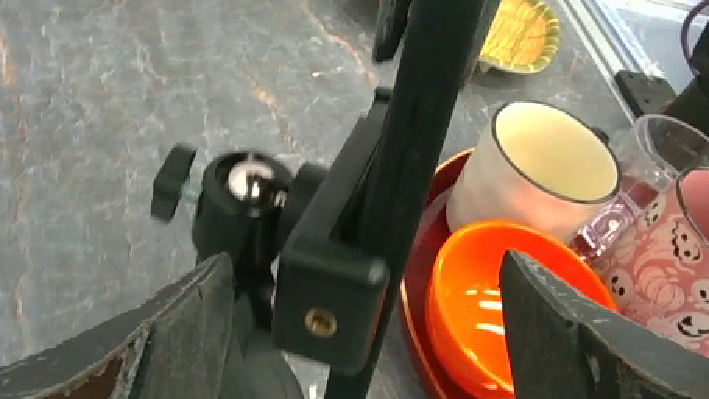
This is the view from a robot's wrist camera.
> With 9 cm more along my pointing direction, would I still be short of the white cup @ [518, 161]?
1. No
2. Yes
2.
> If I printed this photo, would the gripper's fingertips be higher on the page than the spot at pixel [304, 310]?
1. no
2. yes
2.
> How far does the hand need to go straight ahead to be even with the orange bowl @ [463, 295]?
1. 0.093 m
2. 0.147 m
1.
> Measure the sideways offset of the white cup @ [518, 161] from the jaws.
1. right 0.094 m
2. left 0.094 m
1.
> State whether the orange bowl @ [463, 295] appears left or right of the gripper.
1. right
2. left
1.
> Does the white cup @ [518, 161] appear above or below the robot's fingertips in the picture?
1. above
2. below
1.
